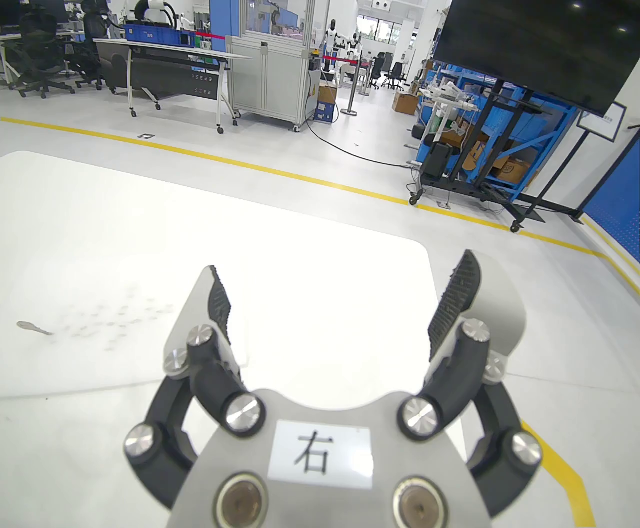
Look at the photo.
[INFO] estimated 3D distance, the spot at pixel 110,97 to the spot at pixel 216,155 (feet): 8.1
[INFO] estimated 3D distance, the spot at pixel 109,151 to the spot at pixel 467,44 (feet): 10.4
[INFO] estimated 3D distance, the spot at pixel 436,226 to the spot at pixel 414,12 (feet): 21.4
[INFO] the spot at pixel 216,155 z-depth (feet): 7.9
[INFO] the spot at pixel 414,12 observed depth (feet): 17.6
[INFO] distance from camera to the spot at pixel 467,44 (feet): 5.2
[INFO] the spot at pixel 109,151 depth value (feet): 6.9
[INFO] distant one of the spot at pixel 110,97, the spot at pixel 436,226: spot at pixel 110,97
